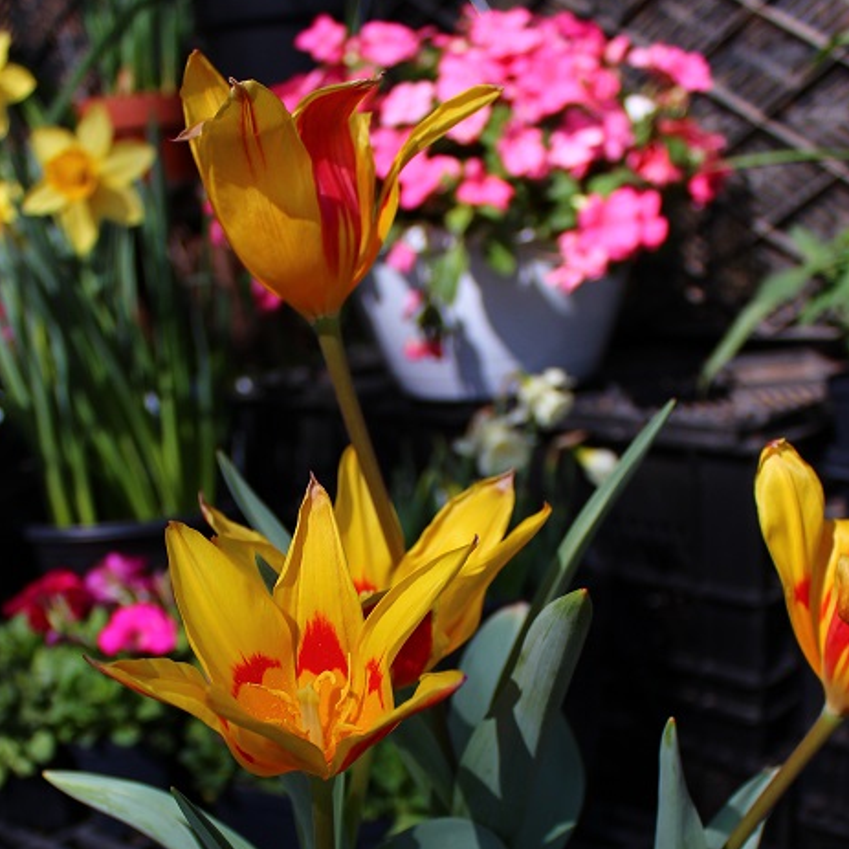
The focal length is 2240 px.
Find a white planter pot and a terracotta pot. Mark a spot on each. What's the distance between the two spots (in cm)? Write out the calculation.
White planter pot: at (494, 329), depth: about 176.9 cm
Terracotta pot: at (140, 123), depth: about 215.3 cm
Gap in the image plane: about 40.5 cm
Depth gap = 215.3 - 176.9 = 38.4 cm
Total distance = sqrt(gap in the image plane^2 + depth gap^2) = sqrt(40.5^2 + 38.4^2) = 55.8 cm
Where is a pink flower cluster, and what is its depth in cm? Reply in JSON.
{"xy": [541, 129], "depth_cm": 173.9}
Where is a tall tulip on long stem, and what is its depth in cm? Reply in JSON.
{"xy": [307, 206], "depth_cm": 89.4}
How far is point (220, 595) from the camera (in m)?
0.880
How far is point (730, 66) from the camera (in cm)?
187.8
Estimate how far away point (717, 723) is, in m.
1.622
